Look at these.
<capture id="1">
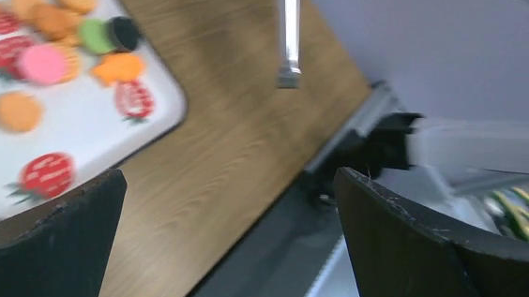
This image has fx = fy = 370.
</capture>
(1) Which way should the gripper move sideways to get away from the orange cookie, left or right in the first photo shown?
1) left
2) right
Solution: 2) right
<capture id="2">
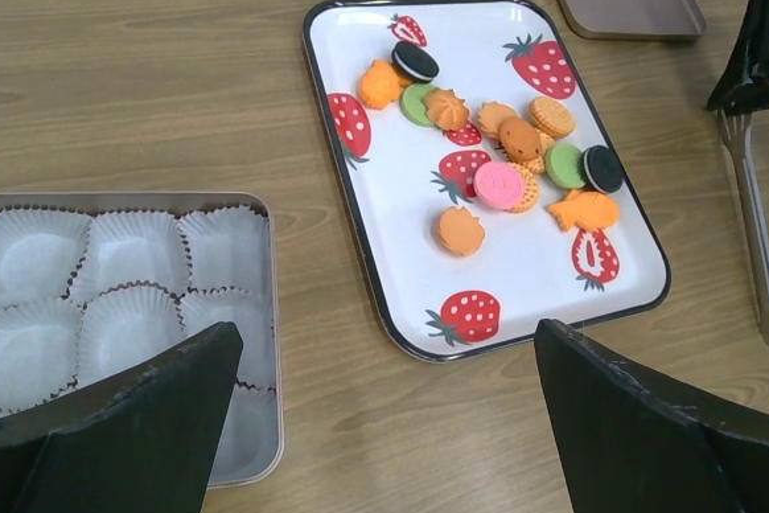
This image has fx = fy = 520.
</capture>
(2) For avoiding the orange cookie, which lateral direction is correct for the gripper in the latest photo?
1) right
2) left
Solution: 2) left
